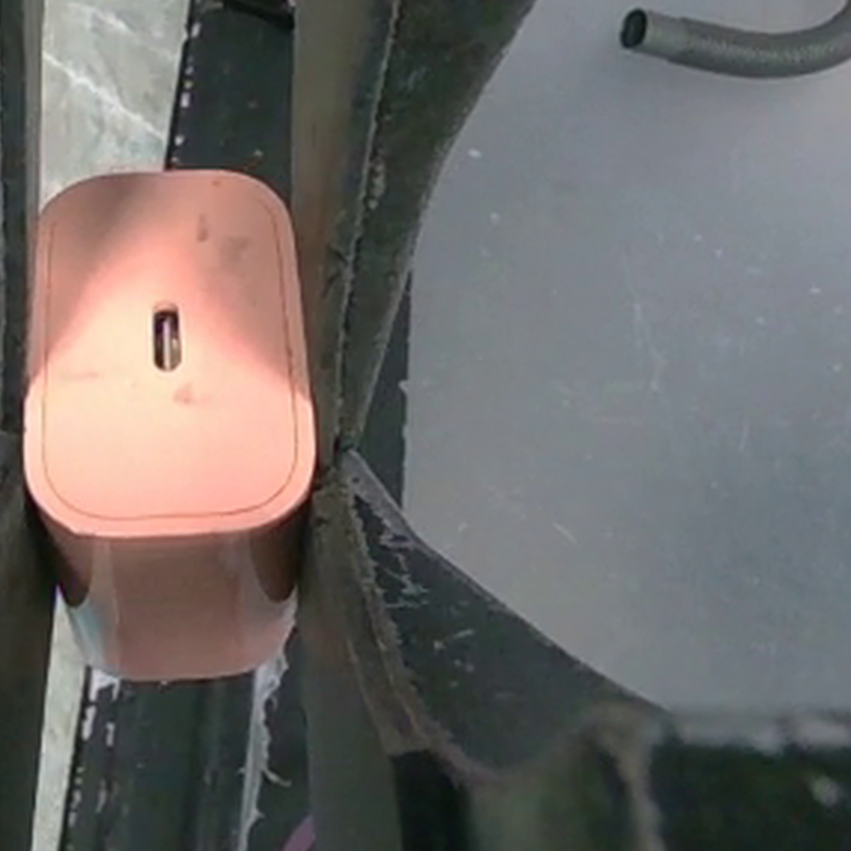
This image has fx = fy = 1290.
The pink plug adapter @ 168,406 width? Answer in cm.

2.7

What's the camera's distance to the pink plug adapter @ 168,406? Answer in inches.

4.9

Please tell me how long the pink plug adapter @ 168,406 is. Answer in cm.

5.5

